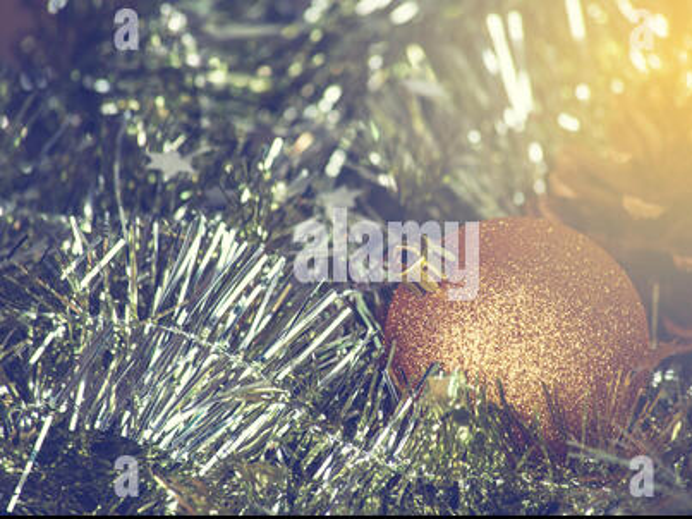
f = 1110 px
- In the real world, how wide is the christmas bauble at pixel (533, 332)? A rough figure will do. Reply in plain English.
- A grasp on the christmas bauble at pixel (533, 332) requires a jaw opening of about 6 centimetres.
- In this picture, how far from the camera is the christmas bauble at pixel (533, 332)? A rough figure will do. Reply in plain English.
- The camera sees the christmas bauble at pixel (533, 332) at a depth of 25 centimetres.
